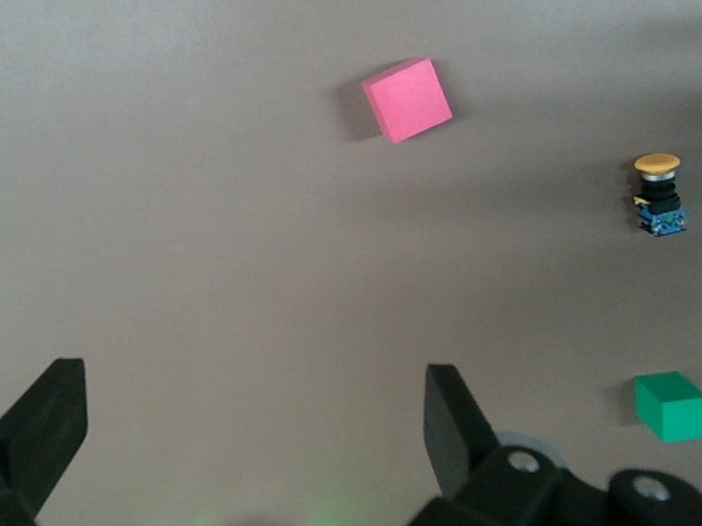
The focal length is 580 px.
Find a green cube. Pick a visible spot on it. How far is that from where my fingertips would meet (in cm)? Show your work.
Where the fingertips would meet: pixel (256, 396), depth ≈ 16.4 cm
Green cube: pixel (672, 406), depth ≈ 60.9 cm
Ahead = object depth - fingertip depth = 60.9 - 16.4 = 44.5 cm
Right of the fingertips ≈ 41.5 cm
Down from the fingertips ≈ 18.1 cm
Straight-line distance = √(ahead² + right² + down²) = √(44.5² + 41.5² + 18.1²) = 63.5 cm
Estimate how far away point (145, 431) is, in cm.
66.6
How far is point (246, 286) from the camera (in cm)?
62.8
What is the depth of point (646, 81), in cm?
58.1
